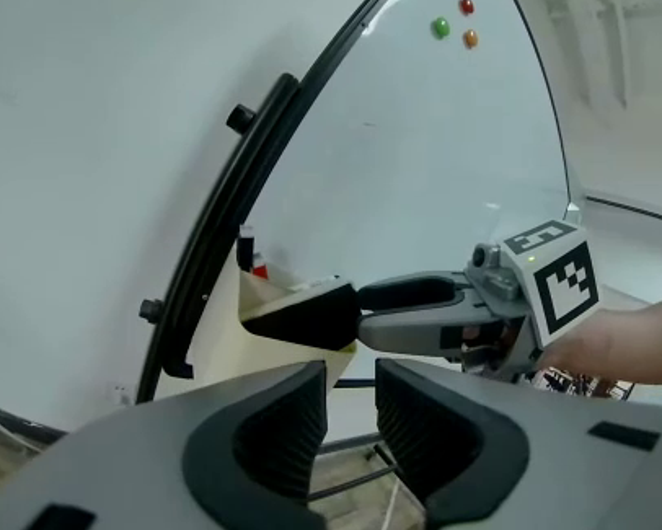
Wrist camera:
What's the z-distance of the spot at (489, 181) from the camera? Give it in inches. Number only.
16.4
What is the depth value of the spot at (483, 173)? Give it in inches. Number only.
15.6
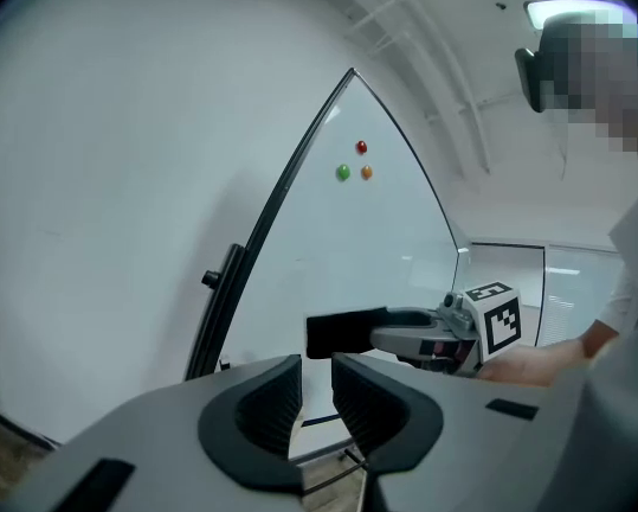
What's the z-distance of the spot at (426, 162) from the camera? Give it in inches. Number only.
64.5
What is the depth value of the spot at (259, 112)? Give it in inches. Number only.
20.3
